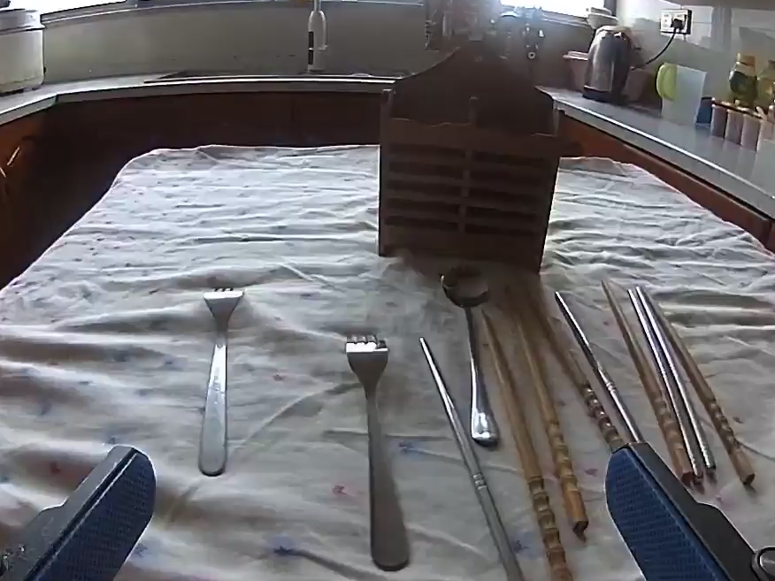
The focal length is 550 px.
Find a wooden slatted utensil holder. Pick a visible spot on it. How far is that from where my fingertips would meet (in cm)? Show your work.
Where the fingertips would meet: at (375, 433), depth: about 13.1 cm
Wooden slatted utensil holder: at (470, 140), depth: about 41.4 cm
Ahead = object depth - fingertip depth = 41.4 - 13.1 = 28.3 cm
Right of the fingertips: about 7.4 cm
Down from the fingertips: about -15.4 cm
Straight-line distance = sqrt(ahead^2 + right^2 + down^2) = sqrt(28.3^2 + 7.4^2 + (-15.4)^2) = 33.1 cm
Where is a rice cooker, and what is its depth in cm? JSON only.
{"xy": [12, 35], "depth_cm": 137.1}
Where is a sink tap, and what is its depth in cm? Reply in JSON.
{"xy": [317, 16], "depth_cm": 165.9}
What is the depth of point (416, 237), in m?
0.458
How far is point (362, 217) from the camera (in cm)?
53.7
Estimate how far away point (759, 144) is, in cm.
97.2
